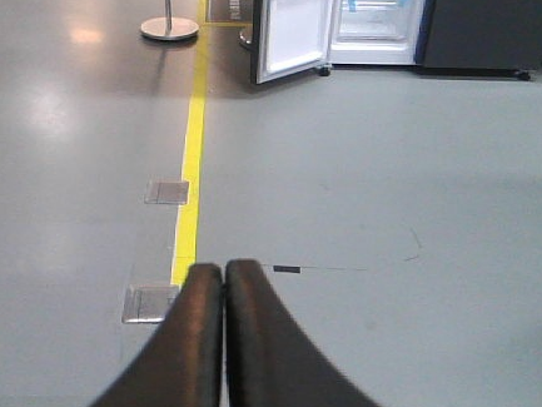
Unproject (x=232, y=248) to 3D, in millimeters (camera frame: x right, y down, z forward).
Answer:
(-96, 111, 1533)

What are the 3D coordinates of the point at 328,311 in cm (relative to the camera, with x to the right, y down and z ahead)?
(12.3, 23.2, 138.5)

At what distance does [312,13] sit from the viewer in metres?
2.24

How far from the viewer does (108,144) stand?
1.92 meters

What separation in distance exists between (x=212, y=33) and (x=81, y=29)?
0.61 meters

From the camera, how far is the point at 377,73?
2.50m

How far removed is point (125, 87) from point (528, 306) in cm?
153.4

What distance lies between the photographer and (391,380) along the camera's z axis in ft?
4.10

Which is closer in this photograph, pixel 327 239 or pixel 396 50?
pixel 327 239

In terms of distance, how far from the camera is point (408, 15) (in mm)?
2457

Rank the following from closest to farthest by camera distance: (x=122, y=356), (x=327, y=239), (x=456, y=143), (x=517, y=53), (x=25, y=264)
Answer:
1. (x=122, y=356)
2. (x=25, y=264)
3. (x=327, y=239)
4. (x=456, y=143)
5. (x=517, y=53)

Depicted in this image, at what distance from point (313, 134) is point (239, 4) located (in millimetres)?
1440

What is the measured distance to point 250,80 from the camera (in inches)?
89.35

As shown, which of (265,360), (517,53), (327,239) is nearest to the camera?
(265,360)

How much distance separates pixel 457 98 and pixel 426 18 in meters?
0.35

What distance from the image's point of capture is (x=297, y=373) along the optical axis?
81mm

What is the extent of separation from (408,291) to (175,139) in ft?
2.92

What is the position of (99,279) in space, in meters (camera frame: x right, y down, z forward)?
(-0.392, 0.175, 1.410)

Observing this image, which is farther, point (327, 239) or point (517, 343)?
point (327, 239)

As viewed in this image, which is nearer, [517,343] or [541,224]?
[517,343]

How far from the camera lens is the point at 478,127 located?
2.15 metres

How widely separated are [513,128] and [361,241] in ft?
2.92

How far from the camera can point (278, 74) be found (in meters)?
2.26
